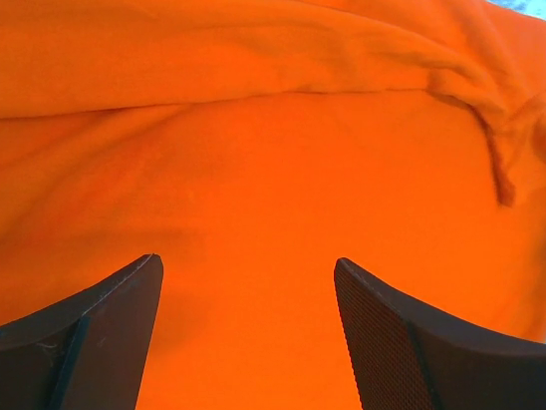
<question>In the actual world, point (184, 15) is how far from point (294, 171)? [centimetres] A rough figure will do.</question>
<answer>Looks like 10 centimeters.</answer>
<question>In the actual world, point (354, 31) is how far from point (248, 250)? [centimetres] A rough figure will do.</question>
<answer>Looks like 14 centimeters.</answer>
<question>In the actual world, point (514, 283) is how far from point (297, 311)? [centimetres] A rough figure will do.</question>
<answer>Looks like 26 centimeters.</answer>
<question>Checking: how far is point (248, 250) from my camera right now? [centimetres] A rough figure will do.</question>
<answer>23 centimeters.</answer>
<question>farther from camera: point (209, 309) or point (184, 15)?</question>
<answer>The farther one is point (209, 309).</answer>
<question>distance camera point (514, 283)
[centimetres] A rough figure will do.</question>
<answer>Around 40 centimeters.</answer>
